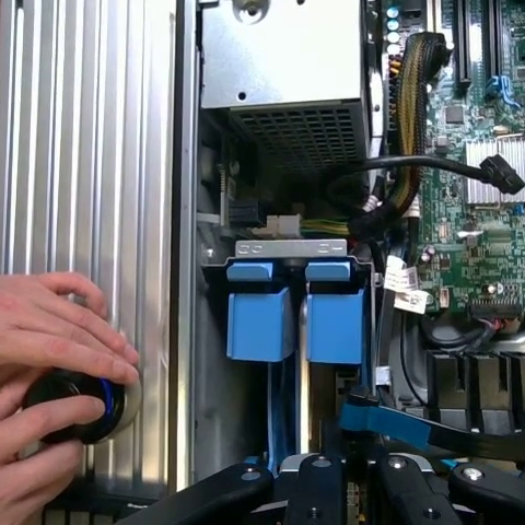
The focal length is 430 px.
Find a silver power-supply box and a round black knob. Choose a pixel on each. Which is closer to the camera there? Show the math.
Silver power-supply box: pixel (286, 68), depth ≈ 16.4 cm
Round black knob: pixel (59, 383), depth ≈ 29.5 cm
Comparison: 16.4 < 29.5
Answer: silver power-supply box
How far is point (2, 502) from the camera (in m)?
0.246
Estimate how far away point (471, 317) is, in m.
0.285
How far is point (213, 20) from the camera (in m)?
0.169
